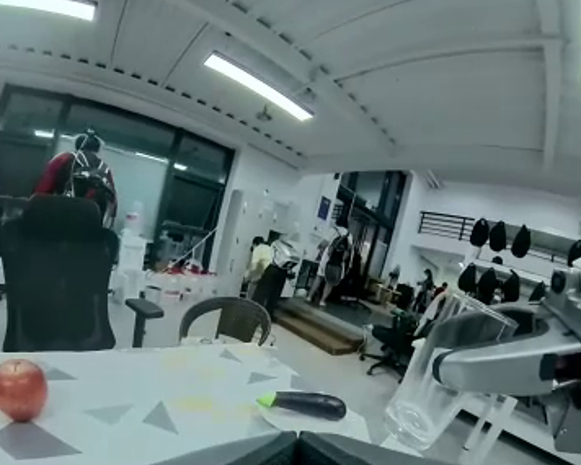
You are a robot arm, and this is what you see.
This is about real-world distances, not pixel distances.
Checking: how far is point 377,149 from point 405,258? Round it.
2.4 m
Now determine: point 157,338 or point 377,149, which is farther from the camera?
Point 377,149
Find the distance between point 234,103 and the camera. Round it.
3.4 m
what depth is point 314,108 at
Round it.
3.1 m
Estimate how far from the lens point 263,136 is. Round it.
4.2 m
